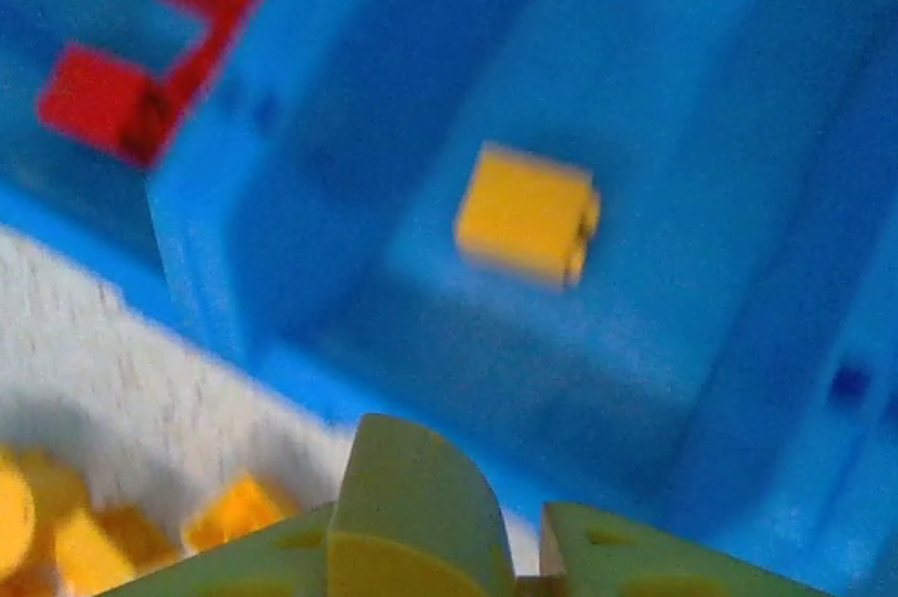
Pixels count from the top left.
Query: If a bug swapped left and right in a detector, which object would it wrongly call the left one, the yellow lego at column 530, row 213 or the small orange plastic brick at column 108, row 548?
Result: the yellow lego
Query: Would it be wrong to say the small orange plastic brick at column 108, row 548 is in the right half of the picture?
Result: yes
Query: Sorting the small orange plastic brick at column 108, row 548 and the yellow lego at column 530, row 213 by pixel row counted from the top, smallest first, which ends up first in the list: the yellow lego at column 530, row 213 or the small orange plastic brick at column 108, row 548?
Result: the yellow lego
